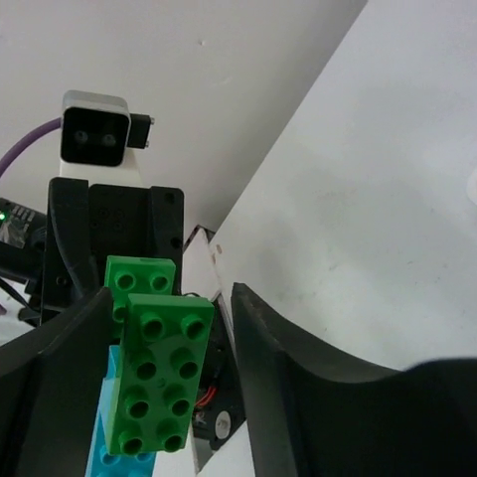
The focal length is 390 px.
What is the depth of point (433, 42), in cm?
38.5
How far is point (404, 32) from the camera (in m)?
0.431
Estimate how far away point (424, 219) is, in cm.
31.8
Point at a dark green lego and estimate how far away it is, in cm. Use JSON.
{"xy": [167, 328], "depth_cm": 14.0}
